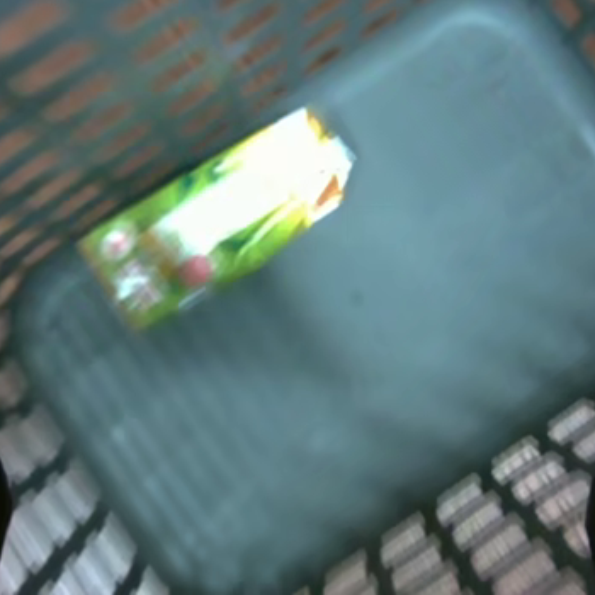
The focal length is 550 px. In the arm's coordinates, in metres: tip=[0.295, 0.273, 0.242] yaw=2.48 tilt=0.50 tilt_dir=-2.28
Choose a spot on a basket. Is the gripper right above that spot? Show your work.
Basket: pixel (546, 308)
Where the gripper would land: (278, 368)
Gap right in the image ≈ 0.153 m
Gap up in the image ≈ 0.035 m
Image right, in the arm's axes = (cos(yaw), sin(yaw)) = (cos(2.48), sin(2.48)) = (-0.789, 0.614)
Image up, in the arm's axes = (-sin(yaw), cos(yaw)) = (-0.614, -0.789)
Move = gap right × image right + gap up × image up = 0.153 × (-0.789, 0.614) + 0.035 × (-0.614, -0.789) = (-0.142, 0.066) m
Goal = tip + move = (0.295, 0.273) + (-0.142, 0.066) = (0.153, 0.339) m
Distance to move = √((-0.142)² + 0.066²) = 0.157 m
Lined up (within 0.02 m)? 0.157 ≥ 0.02, so no
